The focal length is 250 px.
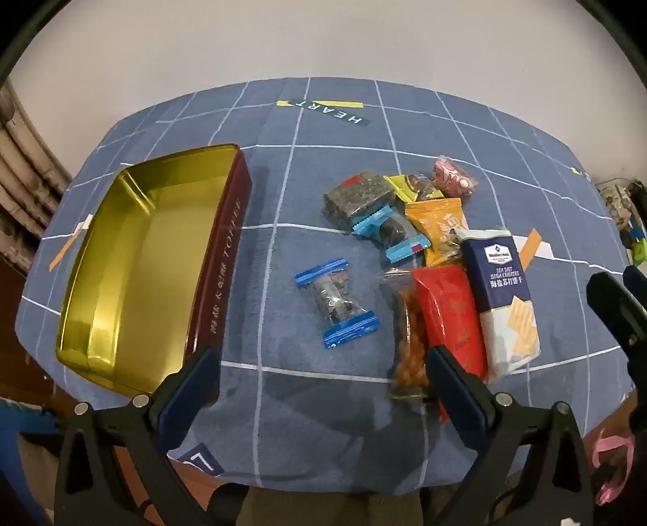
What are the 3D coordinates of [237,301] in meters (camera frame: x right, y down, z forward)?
(-0.069, 0.021, 0.195)

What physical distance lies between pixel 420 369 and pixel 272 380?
104 millimetres

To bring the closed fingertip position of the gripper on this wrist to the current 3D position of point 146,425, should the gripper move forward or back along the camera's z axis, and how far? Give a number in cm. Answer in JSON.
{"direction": "back", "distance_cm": 7.9}

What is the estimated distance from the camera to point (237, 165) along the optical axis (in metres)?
0.20

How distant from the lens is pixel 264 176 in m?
0.25

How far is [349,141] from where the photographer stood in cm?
27.8

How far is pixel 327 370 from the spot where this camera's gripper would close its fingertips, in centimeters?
5.2

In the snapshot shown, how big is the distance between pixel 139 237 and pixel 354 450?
0.29 metres

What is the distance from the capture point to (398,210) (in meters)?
0.23

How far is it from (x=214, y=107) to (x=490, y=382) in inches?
20.96

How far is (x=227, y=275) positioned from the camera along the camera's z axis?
0.20 metres

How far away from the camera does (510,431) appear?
0.152 feet

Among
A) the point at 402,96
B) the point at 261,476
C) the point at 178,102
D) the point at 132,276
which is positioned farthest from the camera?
the point at 178,102

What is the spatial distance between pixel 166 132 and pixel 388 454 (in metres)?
0.53

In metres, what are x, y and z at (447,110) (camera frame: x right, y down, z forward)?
(0.221, -0.290, 0.326)

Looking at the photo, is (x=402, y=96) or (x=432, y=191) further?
(x=402, y=96)

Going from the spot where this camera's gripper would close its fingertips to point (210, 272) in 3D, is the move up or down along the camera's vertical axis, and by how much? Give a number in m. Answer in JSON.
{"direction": "up", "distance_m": 0.037}

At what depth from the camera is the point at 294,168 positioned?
0.842 ft

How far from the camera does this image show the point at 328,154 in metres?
0.27

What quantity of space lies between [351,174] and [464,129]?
0.24 metres

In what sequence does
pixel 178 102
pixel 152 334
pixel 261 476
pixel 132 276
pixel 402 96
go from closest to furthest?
pixel 261 476 → pixel 152 334 → pixel 132 276 → pixel 402 96 → pixel 178 102

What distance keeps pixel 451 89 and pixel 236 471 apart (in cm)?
64.6

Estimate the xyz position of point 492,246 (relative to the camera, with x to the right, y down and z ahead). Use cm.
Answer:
(13.7, -2.4, 16.7)

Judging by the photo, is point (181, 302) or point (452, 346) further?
point (181, 302)

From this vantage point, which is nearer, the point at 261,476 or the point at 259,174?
the point at 261,476

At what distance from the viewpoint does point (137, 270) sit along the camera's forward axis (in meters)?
0.21

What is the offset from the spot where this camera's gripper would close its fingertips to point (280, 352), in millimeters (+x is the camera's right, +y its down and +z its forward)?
(-31, 22, 46)
